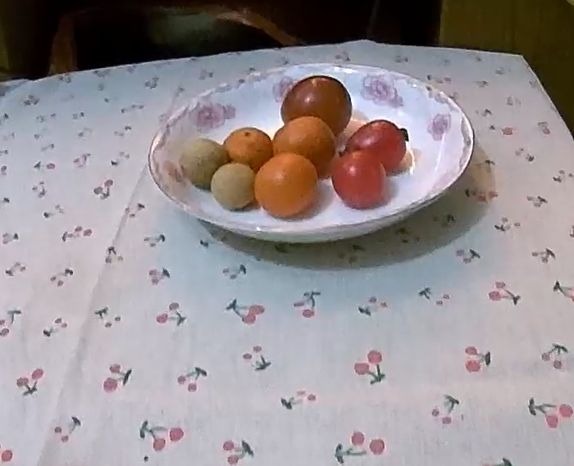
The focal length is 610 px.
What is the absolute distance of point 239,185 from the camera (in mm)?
319

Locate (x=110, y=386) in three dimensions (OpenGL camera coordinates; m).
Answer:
(-0.078, -0.066, -0.253)

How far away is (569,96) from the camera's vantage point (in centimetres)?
49.6

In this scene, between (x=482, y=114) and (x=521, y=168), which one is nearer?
(x=521, y=168)

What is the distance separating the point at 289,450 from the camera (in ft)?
0.72

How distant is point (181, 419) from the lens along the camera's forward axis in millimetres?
236

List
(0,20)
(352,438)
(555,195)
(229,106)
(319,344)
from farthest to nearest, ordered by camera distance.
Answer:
(0,20), (229,106), (555,195), (319,344), (352,438)

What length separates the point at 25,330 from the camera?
0.28m

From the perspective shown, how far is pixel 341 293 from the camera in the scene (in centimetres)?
28.4

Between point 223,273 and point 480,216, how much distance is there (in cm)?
14.1

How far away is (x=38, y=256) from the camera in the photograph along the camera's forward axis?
13.03 inches

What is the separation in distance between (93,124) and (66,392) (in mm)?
253

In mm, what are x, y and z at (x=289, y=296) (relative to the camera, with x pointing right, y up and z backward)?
(1, -30, -286)

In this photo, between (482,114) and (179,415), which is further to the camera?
(482,114)

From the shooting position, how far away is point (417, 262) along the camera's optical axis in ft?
0.97

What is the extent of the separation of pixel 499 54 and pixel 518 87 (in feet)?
0.20

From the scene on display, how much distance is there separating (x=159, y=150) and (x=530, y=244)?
209 mm

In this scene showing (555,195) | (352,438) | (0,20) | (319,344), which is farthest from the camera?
(0,20)

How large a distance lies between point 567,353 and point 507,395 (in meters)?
0.04

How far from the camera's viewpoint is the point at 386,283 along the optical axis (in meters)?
0.29

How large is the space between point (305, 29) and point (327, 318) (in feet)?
1.20

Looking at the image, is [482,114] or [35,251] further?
[482,114]

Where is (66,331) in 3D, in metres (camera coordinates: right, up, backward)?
(-0.109, -0.045, -0.283)
